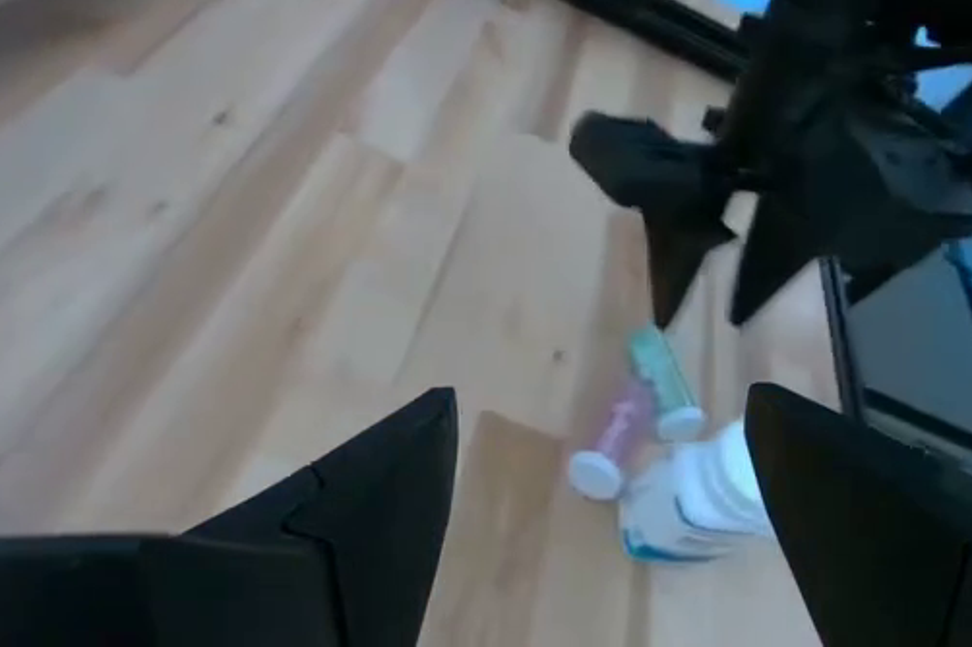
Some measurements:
With the gripper as reference, the bottle at (690, 504) sits to the right.
The fingertips would draw level with the bottle at (690, 504) after a forward move of 11.5 cm.
The forward offset of the white cap at (597, 479) from the gripper's fingertips along the gripper's pointing direction is 15.9 cm.
